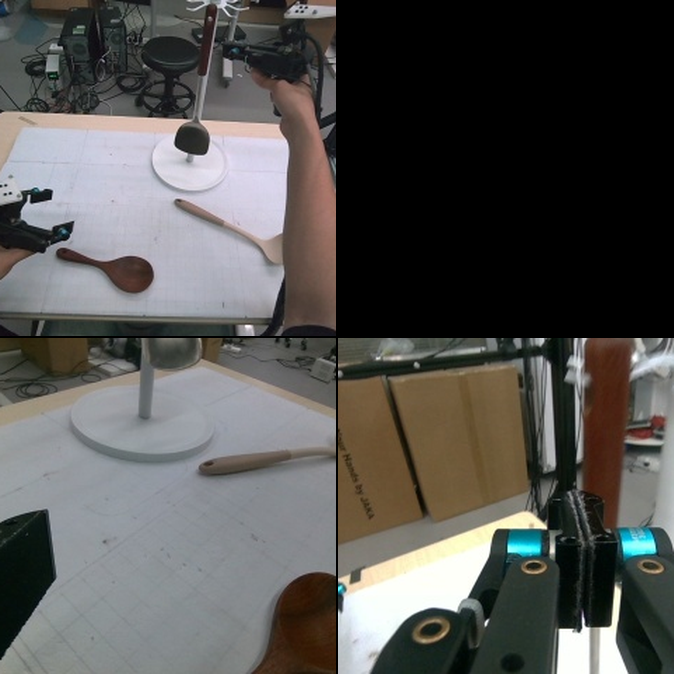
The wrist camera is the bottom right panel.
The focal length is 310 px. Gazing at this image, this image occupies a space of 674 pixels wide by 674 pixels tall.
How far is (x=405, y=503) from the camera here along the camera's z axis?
207.2 centimetres

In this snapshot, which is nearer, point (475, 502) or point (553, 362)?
point (553, 362)

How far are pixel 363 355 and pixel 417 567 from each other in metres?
2.18

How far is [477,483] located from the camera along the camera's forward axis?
6.995 ft

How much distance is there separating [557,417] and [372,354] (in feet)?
5.36

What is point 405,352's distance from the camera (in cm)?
206.8

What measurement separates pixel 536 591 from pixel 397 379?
1.90 metres

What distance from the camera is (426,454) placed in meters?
1.91

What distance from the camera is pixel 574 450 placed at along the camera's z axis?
1520 mm

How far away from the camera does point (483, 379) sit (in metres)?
1.86

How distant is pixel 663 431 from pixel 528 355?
6.069 feet

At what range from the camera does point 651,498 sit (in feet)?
6.75

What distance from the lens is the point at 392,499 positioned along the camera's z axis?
202.5 centimetres

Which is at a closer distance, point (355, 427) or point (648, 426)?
point (355, 427)

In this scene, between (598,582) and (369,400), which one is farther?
(369,400)

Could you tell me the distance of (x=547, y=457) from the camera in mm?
2224

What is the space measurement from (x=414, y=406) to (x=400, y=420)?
0.417 ft

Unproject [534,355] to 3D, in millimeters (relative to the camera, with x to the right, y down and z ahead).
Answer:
(125, -640, 1293)

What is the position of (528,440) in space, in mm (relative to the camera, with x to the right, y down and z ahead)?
(169, -491, 2291)

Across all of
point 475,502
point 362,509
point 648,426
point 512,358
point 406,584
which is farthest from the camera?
point 648,426

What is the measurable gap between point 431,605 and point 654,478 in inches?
85.34

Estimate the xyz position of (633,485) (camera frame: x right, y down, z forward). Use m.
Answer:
(0.975, -0.156, 2.245)

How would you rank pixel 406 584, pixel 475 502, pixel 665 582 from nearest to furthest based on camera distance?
pixel 665 582 → pixel 406 584 → pixel 475 502
